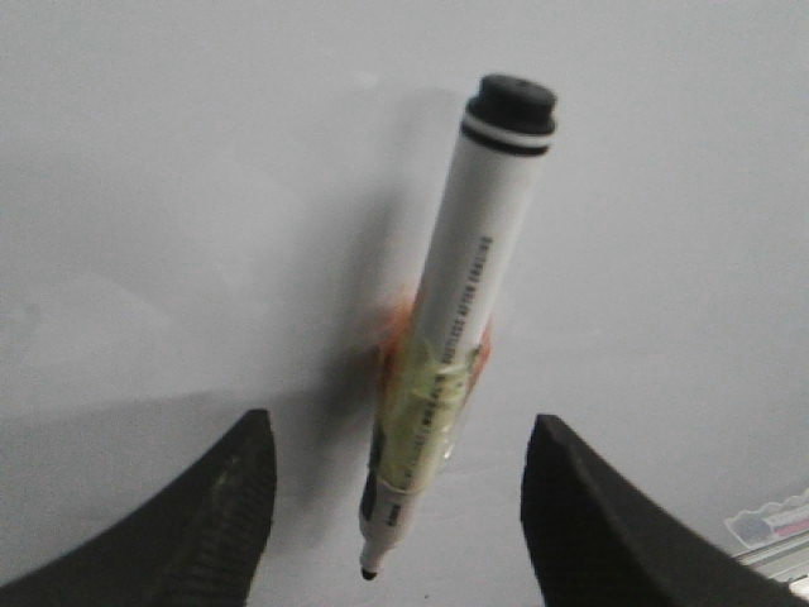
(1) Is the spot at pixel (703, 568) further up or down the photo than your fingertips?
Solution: down
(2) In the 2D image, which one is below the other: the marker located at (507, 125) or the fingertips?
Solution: the fingertips
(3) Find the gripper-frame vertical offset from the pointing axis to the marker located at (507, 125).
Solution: up 2.3 in
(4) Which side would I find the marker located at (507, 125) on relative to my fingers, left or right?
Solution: right
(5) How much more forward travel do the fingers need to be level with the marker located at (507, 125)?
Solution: 0.3 in
